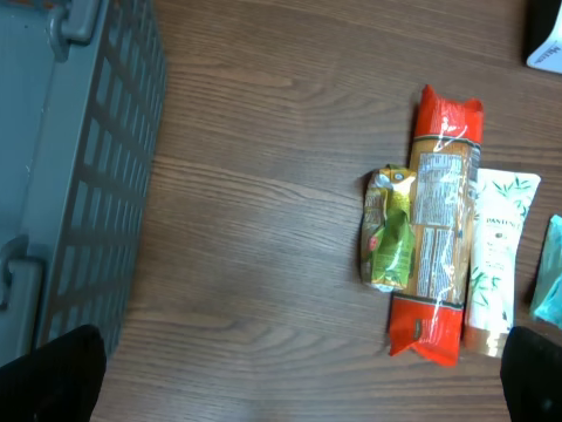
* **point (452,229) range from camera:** 0.402 m.
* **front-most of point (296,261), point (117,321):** Point (117,321).
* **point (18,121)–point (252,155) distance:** 0.247 m.
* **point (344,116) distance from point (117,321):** 0.329 m.
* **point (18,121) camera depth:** 0.409 m.
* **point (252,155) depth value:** 0.442 m.
